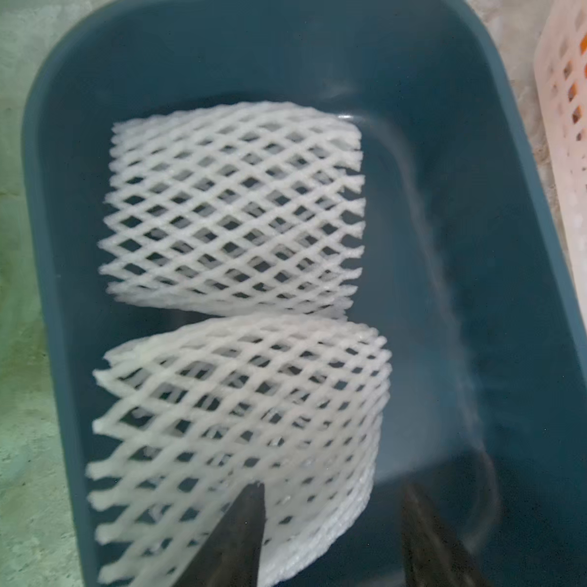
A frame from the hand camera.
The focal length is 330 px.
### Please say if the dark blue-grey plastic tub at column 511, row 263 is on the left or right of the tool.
right

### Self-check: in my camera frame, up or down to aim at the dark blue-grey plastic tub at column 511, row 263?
up

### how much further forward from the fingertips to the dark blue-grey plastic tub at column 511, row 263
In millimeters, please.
52

